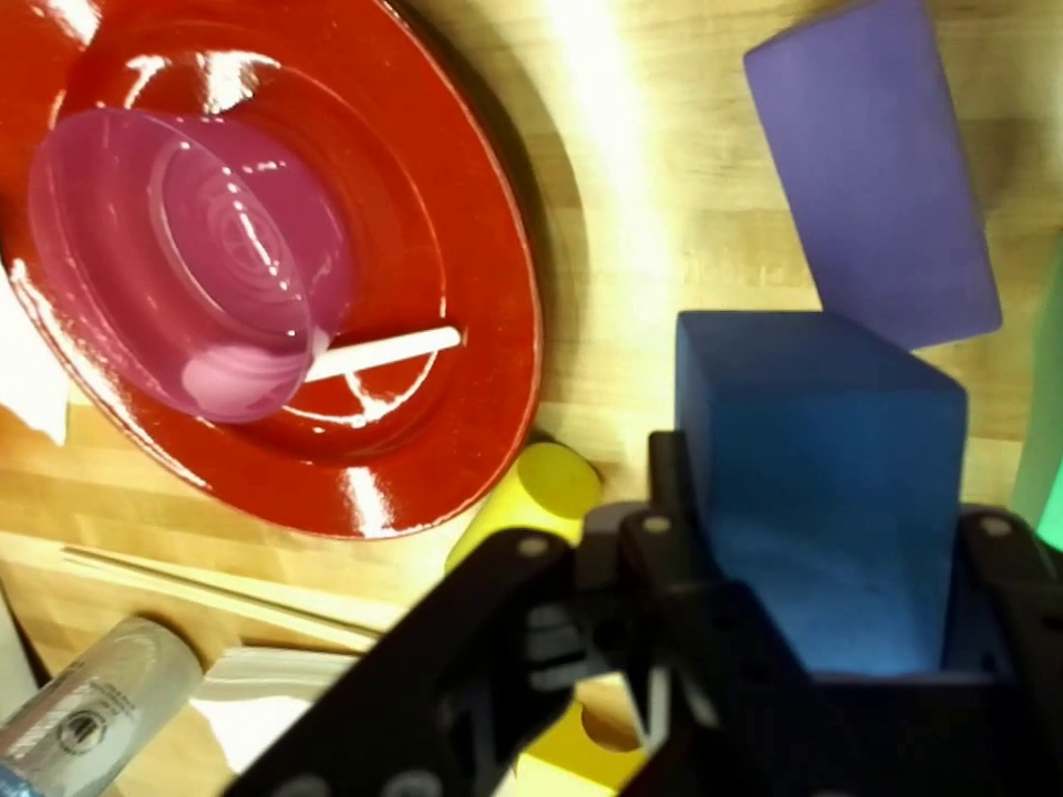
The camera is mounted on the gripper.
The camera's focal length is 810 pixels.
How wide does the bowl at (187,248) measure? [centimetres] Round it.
12 cm

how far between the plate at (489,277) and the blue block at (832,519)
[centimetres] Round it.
19 cm

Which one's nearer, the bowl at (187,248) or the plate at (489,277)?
The plate

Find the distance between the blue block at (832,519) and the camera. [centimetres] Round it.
12 cm

